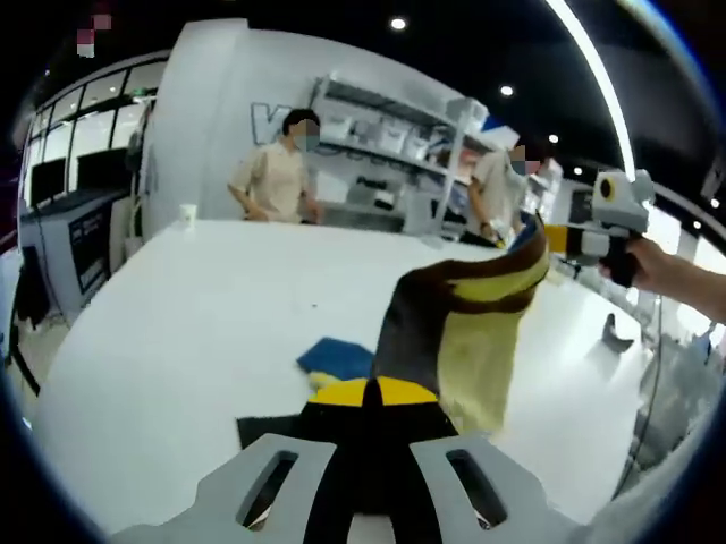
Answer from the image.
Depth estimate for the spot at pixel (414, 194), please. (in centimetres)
approx. 224.1 centimetres

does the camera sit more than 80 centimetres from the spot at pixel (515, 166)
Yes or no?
yes

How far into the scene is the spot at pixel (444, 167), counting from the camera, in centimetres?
approx. 242.7 centimetres

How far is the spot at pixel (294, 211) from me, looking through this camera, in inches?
approx. 59.8 inches

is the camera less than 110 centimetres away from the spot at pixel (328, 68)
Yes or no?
no

